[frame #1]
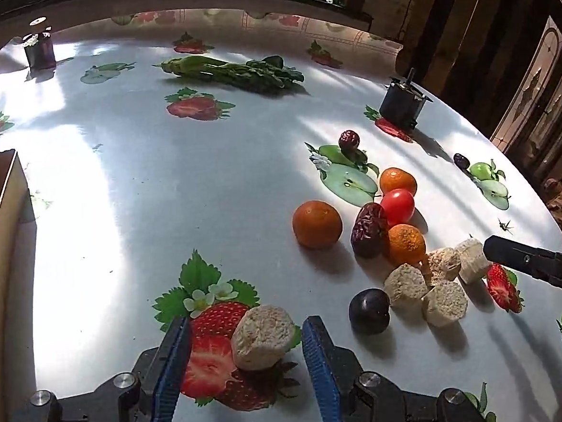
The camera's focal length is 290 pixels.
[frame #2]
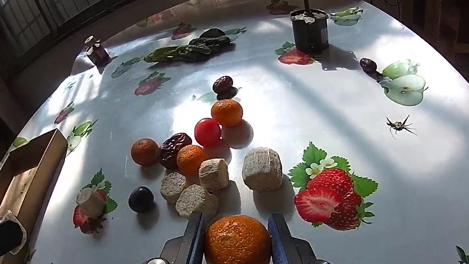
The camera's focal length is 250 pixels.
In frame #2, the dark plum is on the left.
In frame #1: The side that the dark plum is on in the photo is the right.
